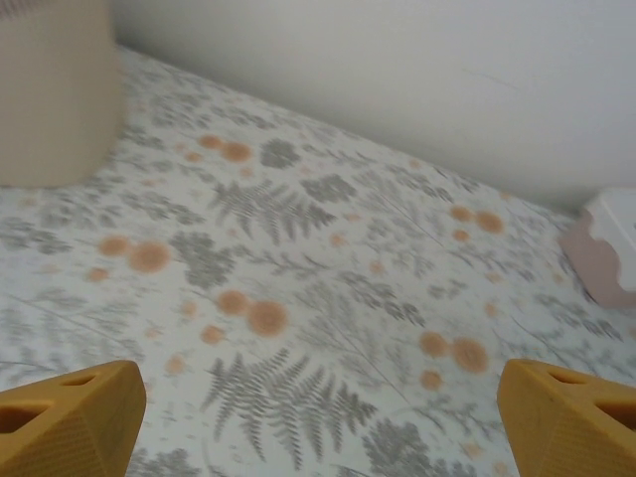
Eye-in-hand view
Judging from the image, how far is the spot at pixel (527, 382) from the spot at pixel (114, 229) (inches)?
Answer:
17.8 in
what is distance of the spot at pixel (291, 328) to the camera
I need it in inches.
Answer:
15.8 in.
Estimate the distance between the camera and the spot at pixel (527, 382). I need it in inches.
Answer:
3.2 in from the camera.
